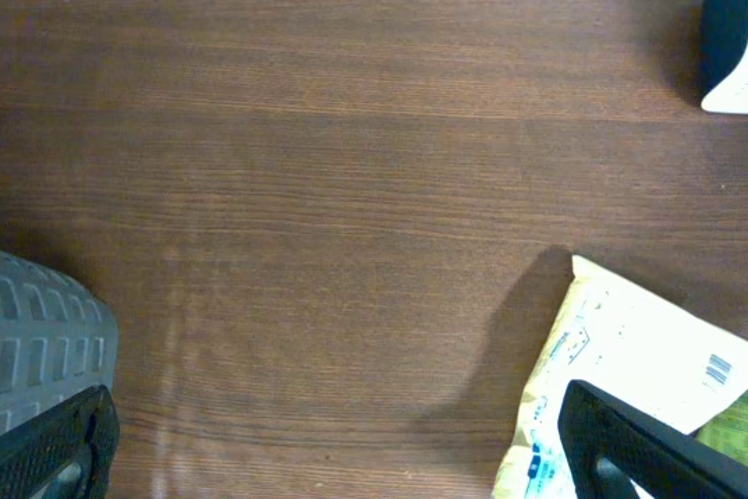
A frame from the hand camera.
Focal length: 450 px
**How far must the jaws travel forward to reach the level of the green packet? In metres, please. Answer in JSON.**
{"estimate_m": 0.135}

**Where is the green packet vertically relative to where my hand is pointing, in the wrist camera image? In metres, please. Answer in JSON. Positive means up.**
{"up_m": -0.160}

**need to line the fingers up with the green packet, which way, left or right? Answer in JSON.**
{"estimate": "right"}

